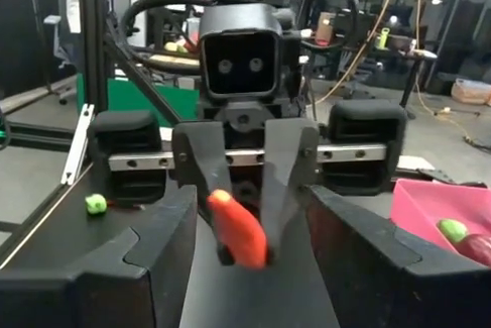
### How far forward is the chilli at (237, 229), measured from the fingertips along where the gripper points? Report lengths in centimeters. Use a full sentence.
The gripper's remaining advance to be level with the chilli at (237, 229) is 1.0 centimeters.

